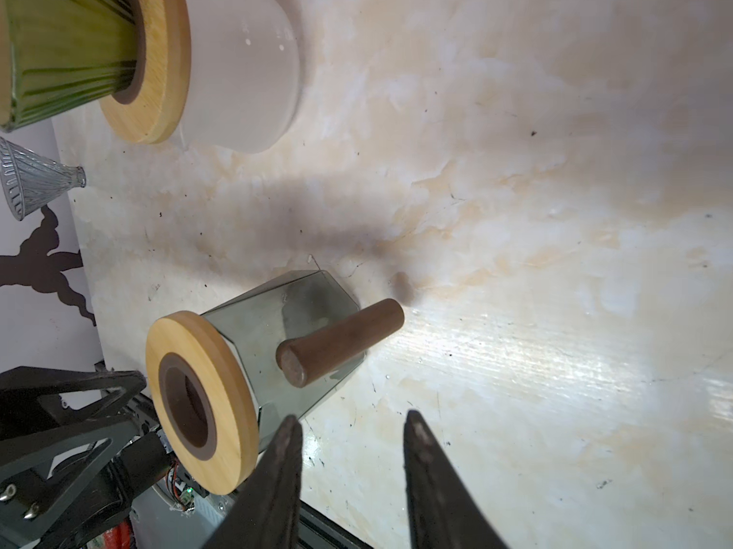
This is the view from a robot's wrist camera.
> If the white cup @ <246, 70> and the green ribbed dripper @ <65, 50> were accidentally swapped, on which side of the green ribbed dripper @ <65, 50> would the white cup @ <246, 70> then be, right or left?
Left.
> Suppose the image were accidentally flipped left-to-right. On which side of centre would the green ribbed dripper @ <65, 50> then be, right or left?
Right.
